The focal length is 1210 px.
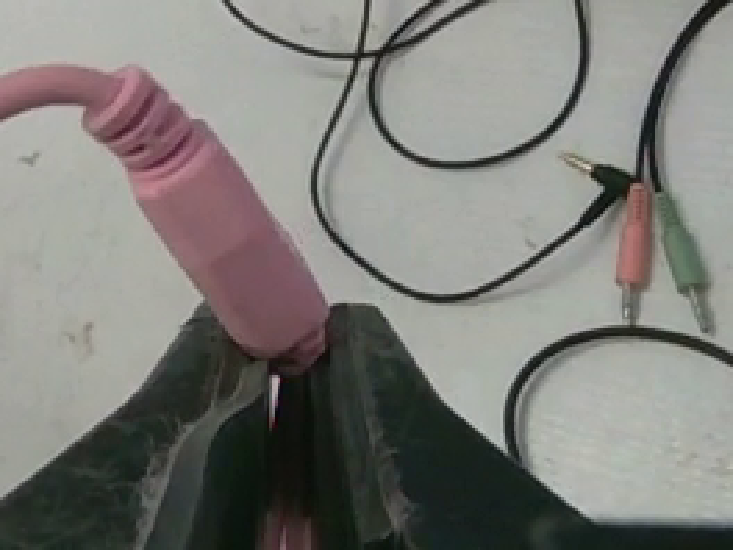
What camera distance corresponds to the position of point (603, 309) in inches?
15.28

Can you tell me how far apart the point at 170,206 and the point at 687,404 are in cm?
27.9

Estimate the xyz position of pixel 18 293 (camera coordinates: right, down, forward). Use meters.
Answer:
(-0.147, 0.007, 0.502)

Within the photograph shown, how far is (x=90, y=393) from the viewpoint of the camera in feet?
1.543

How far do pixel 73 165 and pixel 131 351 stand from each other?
95 mm

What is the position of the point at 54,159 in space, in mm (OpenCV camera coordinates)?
(-137, -51, 518)

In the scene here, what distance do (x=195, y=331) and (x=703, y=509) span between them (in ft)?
0.866

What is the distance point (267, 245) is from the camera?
12.1cm

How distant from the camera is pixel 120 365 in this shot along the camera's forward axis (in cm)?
46.7

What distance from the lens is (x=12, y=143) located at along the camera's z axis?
0.533m

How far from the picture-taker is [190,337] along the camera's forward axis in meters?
0.125

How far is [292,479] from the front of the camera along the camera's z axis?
0.125 m

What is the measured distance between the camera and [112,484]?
0.284 ft

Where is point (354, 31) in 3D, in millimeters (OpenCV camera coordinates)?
(-5, -96, 467)

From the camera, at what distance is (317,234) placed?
17.54 inches
